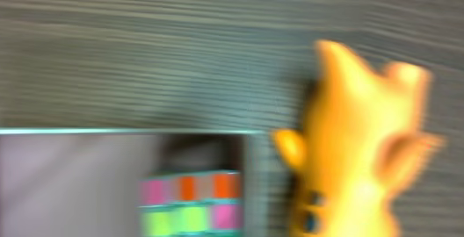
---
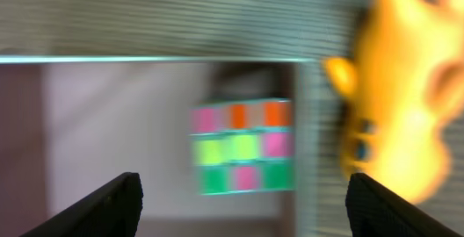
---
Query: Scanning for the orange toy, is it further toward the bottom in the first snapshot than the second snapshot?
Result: yes
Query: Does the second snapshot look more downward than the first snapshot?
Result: yes
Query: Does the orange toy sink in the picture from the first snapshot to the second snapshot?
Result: no
